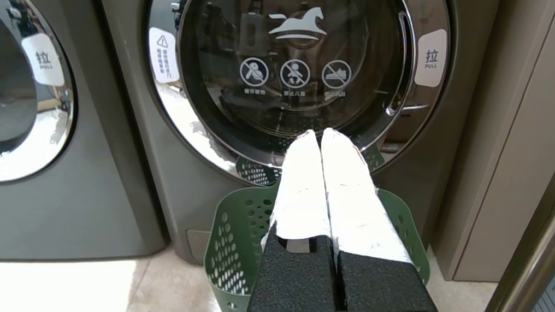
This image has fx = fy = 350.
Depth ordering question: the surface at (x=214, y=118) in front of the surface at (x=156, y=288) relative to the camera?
yes
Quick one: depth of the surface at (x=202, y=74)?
Close to 63.8 centimeters.
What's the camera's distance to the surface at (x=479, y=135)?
Somewhere near 70.3 centimeters.
